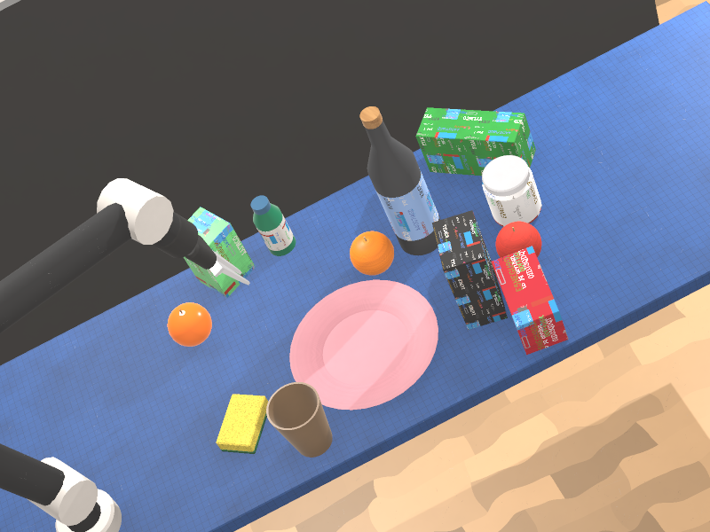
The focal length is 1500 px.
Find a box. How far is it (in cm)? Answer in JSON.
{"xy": [472, 139], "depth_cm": 240.1}
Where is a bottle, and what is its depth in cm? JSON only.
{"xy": [272, 226], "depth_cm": 244.2}
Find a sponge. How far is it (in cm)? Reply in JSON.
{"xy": [243, 424], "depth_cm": 228.3}
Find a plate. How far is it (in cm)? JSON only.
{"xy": [365, 344], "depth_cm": 233.4}
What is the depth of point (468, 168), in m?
2.468
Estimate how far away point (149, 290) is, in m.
2.541
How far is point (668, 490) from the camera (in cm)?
283.4
